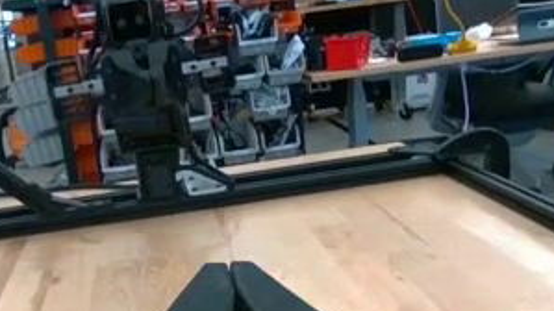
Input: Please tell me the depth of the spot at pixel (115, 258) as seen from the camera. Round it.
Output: The spot at pixel (115, 258) sits about 0.6 m away.
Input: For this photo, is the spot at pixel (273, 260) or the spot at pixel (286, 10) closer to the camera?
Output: I'd say the spot at pixel (273, 260).
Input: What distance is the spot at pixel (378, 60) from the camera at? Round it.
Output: Around 2.4 m.
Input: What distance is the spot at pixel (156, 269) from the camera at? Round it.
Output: Close to 0.6 m.
